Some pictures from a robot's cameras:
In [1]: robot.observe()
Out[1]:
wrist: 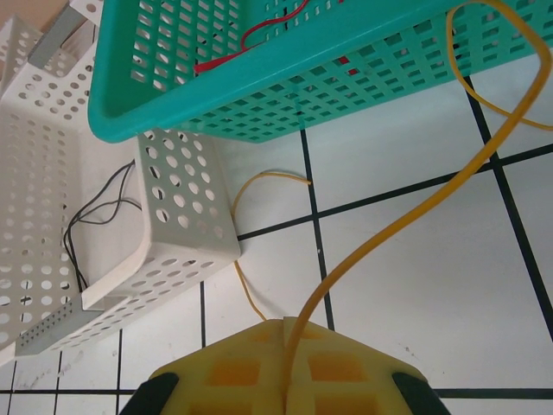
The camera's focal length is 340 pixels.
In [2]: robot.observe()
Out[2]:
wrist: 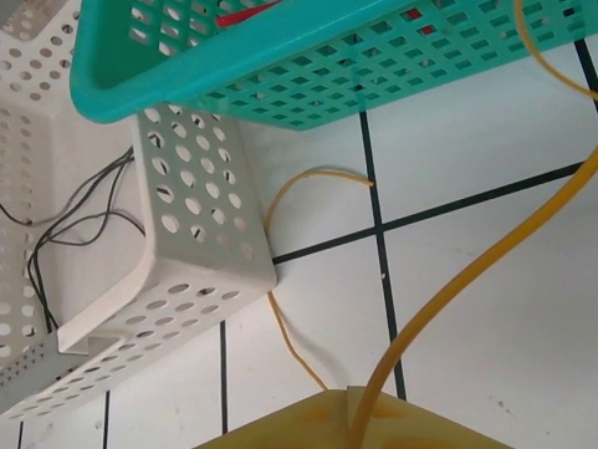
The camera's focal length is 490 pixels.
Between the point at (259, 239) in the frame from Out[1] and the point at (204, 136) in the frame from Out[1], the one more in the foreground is the point at (259, 239) in the frame from Out[1].
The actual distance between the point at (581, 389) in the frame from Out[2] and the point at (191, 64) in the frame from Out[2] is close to seventeen centimetres.
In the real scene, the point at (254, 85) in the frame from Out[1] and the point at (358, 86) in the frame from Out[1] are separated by seven centimetres, point to point.
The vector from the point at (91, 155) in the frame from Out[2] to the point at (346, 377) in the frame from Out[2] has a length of twenty-eight centimetres.
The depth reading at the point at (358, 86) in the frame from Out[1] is seventeen centimetres.
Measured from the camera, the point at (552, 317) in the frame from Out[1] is fourteen centimetres away.
